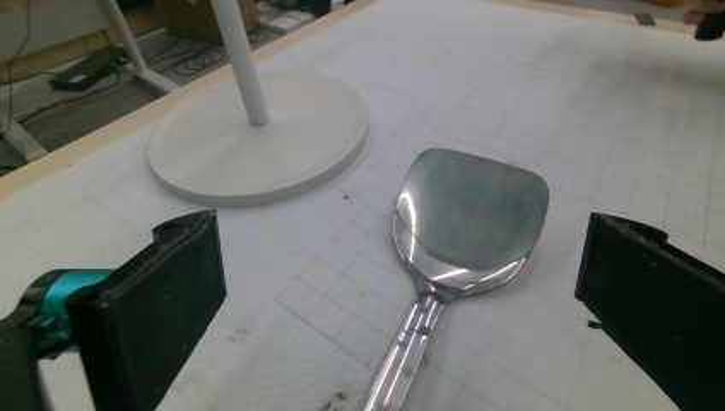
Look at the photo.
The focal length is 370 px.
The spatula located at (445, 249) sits 24.6 centimetres from the camera.
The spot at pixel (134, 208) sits 29.9 centimetres from the camera.
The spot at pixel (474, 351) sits 20.5 centimetres from the camera.
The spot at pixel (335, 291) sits 23.6 centimetres from the camera.
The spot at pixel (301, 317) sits 22.4 centimetres from the camera.
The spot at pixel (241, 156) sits 32.1 centimetres from the camera.
